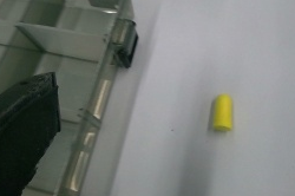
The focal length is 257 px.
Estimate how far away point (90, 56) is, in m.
0.192
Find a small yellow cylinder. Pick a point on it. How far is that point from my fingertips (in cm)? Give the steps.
Where the fingertips would meet: pixel (183, 82), depth ≈ 11.4 cm
Small yellow cylinder: pixel (221, 113), depth ≈ 17.1 cm
Forward = object depth - fingertip depth = 17.1 - 11.4 = 5.7 cm
Right of the fingertips ≈ 3.0 cm
Down from the fingertips ≈ 2.5 cm
Total distance = sqrt(forward^2 + right^2 + down^2) = sqrt(5.7^2 + 3.0^2 + 2.5^2) = 6.9 cm
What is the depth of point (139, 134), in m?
0.179
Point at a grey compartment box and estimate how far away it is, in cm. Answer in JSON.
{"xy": [31, 42], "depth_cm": 18.7}
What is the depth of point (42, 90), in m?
0.077
